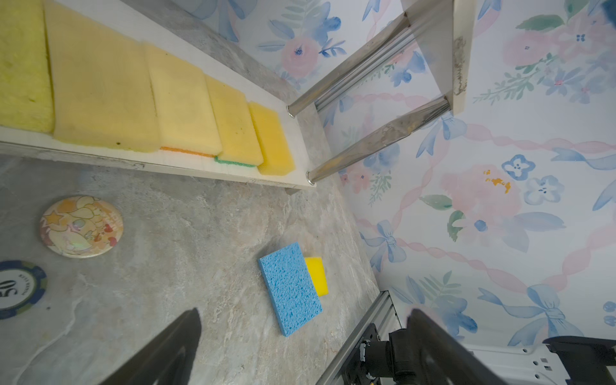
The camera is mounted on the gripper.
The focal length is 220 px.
1. Look at the yellow sponge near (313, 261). Is the round badge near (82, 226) closer to the camera than that, or farther?
closer
2. in this photo, which way does the round badge have to slide to end up at the yellow sponge: right or left?
right
